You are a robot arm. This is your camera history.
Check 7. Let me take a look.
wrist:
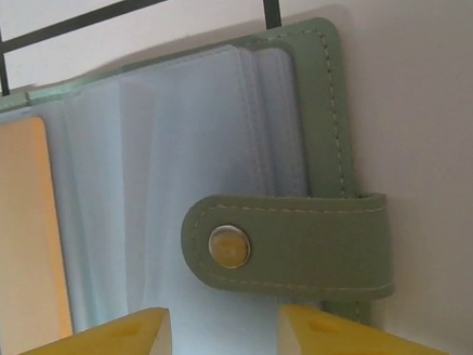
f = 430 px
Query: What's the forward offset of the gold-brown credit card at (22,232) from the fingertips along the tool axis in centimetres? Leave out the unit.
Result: 4.9
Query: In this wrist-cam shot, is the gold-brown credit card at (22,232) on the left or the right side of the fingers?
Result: left
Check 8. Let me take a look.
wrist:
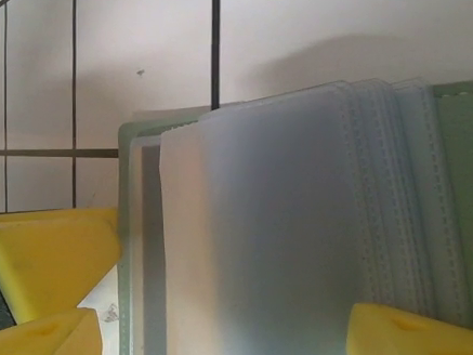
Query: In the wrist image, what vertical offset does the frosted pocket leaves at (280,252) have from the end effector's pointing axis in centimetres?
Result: up 1.4
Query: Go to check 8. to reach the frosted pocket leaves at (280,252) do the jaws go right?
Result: Yes
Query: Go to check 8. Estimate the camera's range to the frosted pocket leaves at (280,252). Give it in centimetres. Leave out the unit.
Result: 9.4
